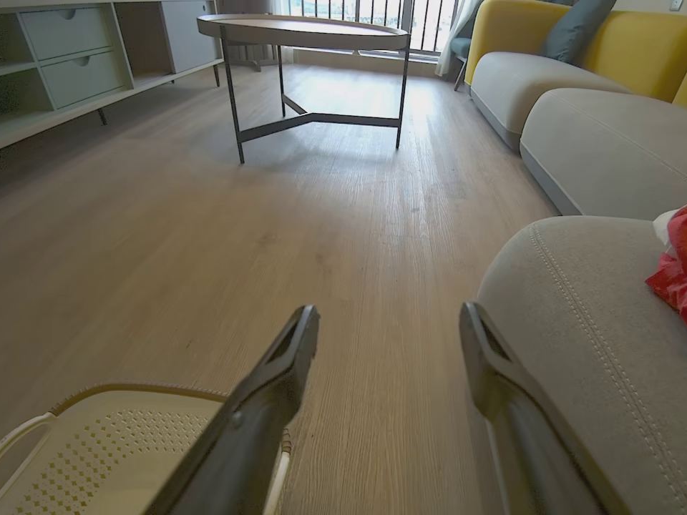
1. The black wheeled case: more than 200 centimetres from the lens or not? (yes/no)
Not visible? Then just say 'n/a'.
n/a
